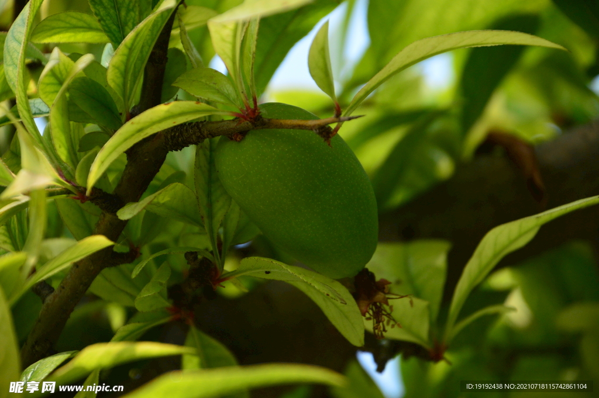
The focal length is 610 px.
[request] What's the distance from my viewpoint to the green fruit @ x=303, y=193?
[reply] About 21.3 cm
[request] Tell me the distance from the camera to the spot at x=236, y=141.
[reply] About 21.4 cm
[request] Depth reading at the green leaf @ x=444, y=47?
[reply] About 19.0 cm
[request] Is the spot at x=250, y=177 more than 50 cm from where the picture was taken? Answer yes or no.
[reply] No
